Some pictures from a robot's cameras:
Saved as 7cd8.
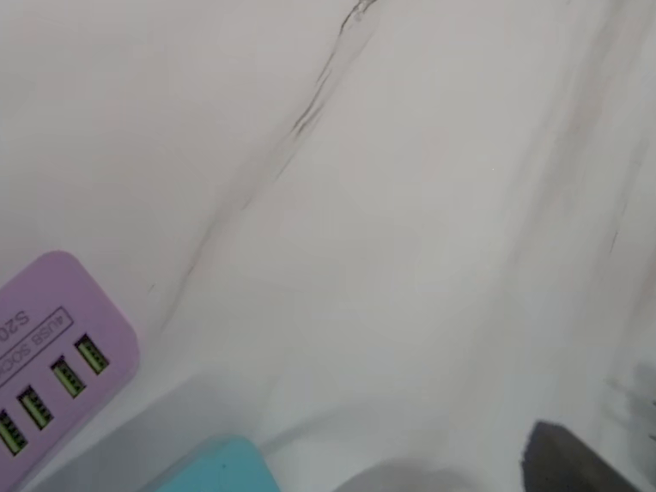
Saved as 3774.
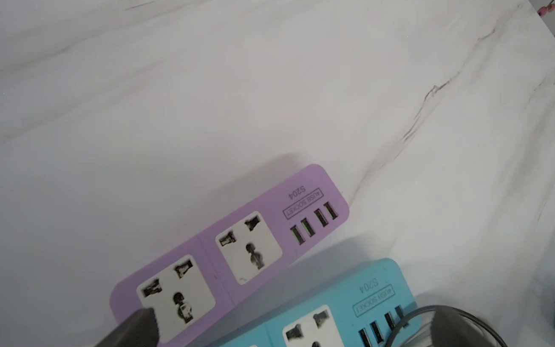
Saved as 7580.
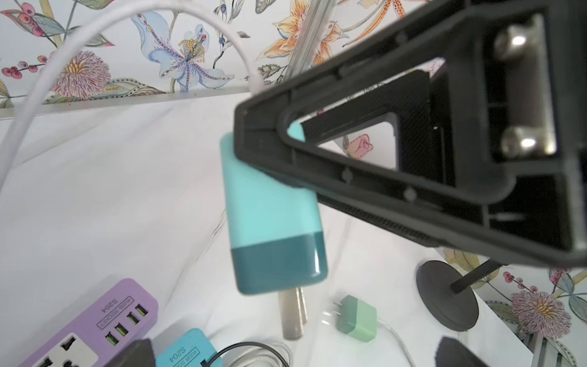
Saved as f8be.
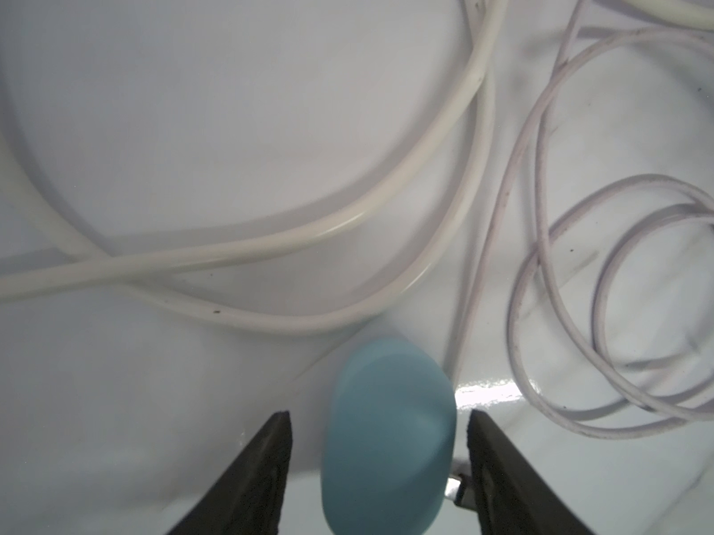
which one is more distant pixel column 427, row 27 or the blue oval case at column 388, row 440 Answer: pixel column 427, row 27
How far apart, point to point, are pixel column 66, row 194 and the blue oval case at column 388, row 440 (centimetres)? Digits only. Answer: 11.7
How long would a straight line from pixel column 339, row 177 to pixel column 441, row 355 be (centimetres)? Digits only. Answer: 7.2
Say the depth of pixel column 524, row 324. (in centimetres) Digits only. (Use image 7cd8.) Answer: 27.9
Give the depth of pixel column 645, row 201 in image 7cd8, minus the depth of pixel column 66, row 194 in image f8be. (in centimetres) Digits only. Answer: 22.3
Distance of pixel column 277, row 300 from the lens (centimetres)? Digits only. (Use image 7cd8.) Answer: 24.4
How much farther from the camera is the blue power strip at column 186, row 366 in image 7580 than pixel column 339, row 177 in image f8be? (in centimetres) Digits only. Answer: 16.2
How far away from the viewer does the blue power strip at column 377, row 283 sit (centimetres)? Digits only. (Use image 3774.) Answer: 19.5
